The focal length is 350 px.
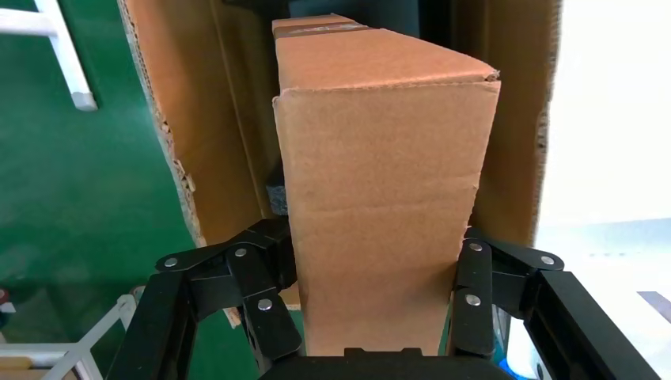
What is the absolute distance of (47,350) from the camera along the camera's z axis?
3.533ft

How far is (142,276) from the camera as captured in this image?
1.432 meters

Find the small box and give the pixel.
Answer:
(380,191)
